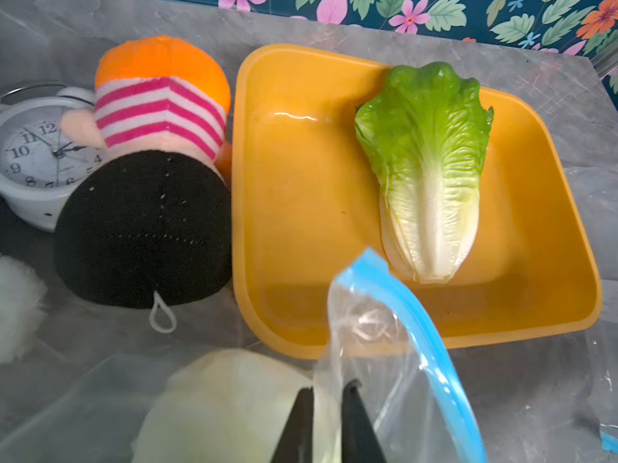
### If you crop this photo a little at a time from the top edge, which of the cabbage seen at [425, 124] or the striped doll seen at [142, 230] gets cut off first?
the cabbage

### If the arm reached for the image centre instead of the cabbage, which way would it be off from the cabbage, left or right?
left

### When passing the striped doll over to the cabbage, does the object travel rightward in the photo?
yes

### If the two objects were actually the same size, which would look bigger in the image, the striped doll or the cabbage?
the striped doll

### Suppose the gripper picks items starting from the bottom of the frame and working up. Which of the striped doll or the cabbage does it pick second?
the cabbage

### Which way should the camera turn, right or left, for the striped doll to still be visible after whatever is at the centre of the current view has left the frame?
left

